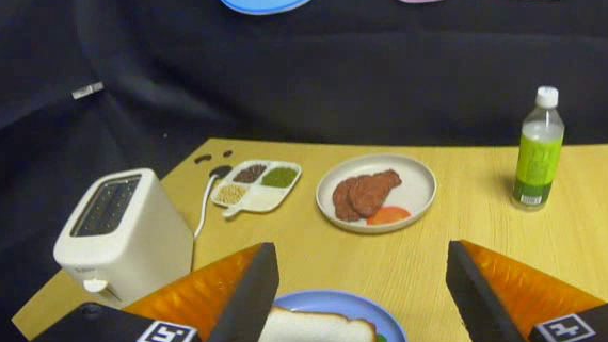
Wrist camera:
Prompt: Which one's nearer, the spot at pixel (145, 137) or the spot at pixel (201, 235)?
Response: spot at pixel (201, 235)

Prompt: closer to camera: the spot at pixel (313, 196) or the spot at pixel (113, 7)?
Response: spot at pixel (313, 196)

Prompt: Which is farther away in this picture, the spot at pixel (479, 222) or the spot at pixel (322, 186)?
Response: spot at pixel (322, 186)

